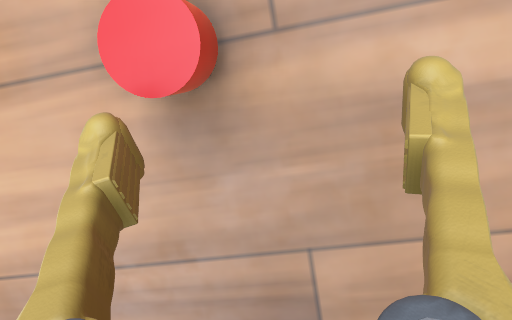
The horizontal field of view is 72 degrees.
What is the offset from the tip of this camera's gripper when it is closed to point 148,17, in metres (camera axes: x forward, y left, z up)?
(0.007, 0.045, 0.041)

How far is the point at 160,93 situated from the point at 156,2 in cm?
3.5

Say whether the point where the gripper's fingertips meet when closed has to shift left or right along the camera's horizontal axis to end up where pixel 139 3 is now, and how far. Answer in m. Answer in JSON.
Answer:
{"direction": "left", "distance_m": 0.048}

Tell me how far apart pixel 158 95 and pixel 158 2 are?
0.04 metres

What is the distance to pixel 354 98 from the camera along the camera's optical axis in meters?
0.18

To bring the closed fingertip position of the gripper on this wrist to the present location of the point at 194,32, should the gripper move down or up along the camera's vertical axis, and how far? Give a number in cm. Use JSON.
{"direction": "up", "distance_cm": 3.5}

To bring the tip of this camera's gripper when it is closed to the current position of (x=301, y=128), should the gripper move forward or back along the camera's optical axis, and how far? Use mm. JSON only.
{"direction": "forward", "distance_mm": 50}

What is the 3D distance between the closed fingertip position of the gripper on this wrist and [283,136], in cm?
5.4

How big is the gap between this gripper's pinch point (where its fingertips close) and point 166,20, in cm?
5.5

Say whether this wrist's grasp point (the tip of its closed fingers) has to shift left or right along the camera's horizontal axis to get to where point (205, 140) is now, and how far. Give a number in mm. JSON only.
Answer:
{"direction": "left", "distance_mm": 29}

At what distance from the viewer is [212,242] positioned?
0.21 m

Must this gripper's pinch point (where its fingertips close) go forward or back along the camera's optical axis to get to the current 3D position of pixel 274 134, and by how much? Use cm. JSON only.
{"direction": "forward", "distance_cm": 5.3}

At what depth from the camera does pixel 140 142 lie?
19.9cm

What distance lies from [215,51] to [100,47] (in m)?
0.05

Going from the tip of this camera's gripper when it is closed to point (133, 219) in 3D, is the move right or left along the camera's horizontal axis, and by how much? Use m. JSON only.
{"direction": "left", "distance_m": 0.042}

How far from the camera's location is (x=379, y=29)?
0.552 ft

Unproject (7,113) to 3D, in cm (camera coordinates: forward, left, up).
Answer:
(20.5, 14.4, 2.7)

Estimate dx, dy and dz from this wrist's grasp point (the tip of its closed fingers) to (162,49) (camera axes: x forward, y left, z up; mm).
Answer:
(9, 40, 29)

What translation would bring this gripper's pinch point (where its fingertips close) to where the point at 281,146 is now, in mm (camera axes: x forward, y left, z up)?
(54, -12, -9)

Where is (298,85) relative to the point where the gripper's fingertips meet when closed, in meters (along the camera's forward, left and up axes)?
(0.045, -0.020, 0.022)
